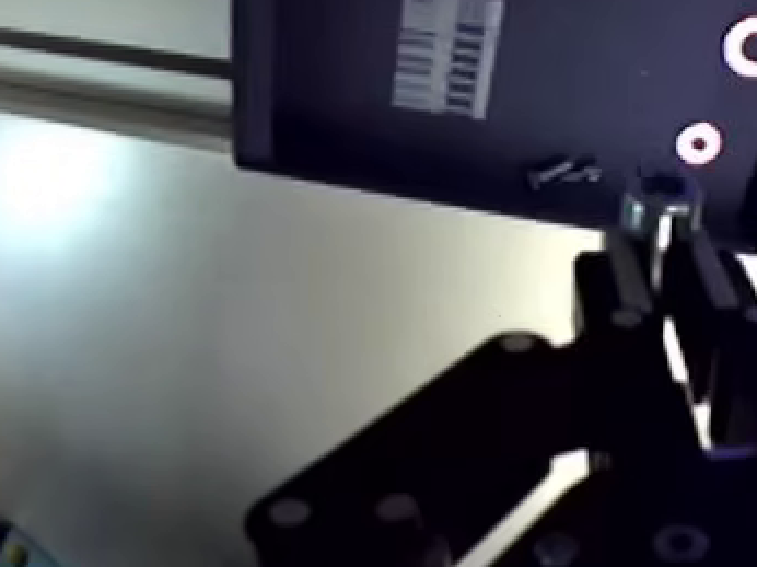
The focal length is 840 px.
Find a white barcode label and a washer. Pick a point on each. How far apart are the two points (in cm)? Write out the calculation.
White barcode label: at (449, 44), depth ≈ 30.6 cm
Washer: at (753, 44), depth ≈ 29.6 cm
Gap across the image ≈ 11.1 cm
Depth gap = 30.6 − 29.6 = 1.0 cm
Straight-line distance = √(gap across the image² + depth gap²) = √(11.1² + 1.0²) = 11.1 cm
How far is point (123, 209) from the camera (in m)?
0.35
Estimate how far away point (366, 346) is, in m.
0.39
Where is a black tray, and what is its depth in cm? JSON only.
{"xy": [329, 20], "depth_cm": 30.4}
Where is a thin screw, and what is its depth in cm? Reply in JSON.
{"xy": [558, 167], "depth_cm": 32.7}
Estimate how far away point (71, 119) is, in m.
0.33
